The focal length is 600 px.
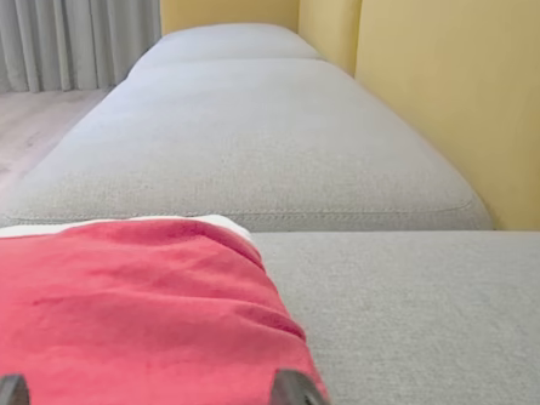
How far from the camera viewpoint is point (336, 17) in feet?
6.04

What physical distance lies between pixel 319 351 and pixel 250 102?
0.74m

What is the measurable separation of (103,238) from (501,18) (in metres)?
0.65

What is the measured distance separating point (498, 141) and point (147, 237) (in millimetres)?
564

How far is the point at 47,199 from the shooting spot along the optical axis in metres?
0.66

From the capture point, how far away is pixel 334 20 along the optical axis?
1876 mm

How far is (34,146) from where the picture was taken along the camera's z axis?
2401mm

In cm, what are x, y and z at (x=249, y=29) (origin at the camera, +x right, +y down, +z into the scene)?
(-9.1, -62.3, 243.1)

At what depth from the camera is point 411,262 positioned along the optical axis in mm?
423

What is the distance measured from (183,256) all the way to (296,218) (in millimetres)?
376

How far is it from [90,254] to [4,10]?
3.78 metres

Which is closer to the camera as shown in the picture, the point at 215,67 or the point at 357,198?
the point at 357,198

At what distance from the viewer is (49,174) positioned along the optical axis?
730mm

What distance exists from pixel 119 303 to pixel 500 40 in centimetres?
67.2

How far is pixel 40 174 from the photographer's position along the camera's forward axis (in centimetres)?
73.9

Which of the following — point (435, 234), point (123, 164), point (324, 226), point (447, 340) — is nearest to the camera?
point (447, 340)

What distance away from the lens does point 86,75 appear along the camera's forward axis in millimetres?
3696

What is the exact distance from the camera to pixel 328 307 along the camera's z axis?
13.64 inches

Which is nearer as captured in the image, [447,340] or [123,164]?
[447,340]

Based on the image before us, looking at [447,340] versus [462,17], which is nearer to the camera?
[447,340]

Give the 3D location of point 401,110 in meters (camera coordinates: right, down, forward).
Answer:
(0.222, -0.152, 1.184)

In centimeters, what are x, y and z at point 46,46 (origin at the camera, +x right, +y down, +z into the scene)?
(-131.7, -92.9, 363.4)

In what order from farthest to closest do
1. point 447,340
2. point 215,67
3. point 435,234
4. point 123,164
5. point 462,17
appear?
point 215,67, point 462,17, point 123,164, point 435,234, point 447,340
